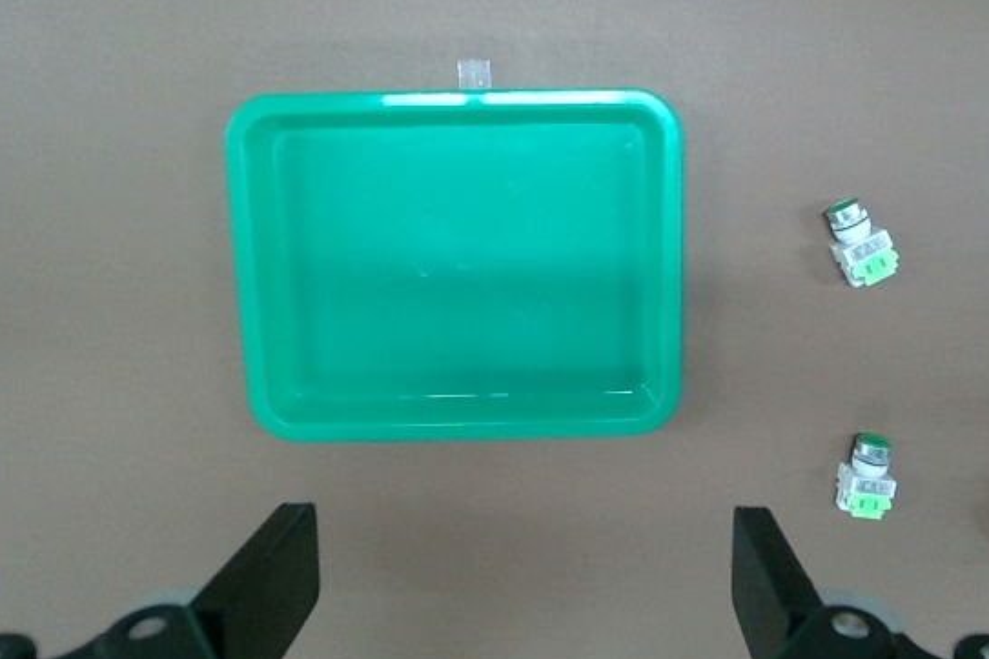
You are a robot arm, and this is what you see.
Question: What horizontal-and-vertical displacement aligns the gripper with the shallow green plastic tray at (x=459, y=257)?
Answer: Left: 3.1 inches, up: 1.0 inches

